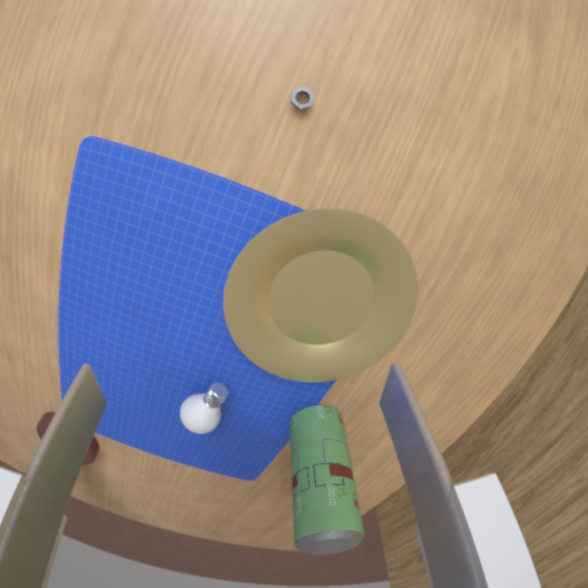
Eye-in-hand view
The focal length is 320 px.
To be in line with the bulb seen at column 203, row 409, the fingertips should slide 40 millimetres left.
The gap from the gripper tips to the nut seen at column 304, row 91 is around 167 millimetres.
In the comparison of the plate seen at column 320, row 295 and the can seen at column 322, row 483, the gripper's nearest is the plate.
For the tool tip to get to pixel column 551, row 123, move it 246 millimetres right, 130 millimetres up and 122 millimetres forward.
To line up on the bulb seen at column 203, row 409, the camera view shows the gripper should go down.
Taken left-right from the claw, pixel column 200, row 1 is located 29 millimetres left.
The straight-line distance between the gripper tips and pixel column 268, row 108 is 162 millimetres.
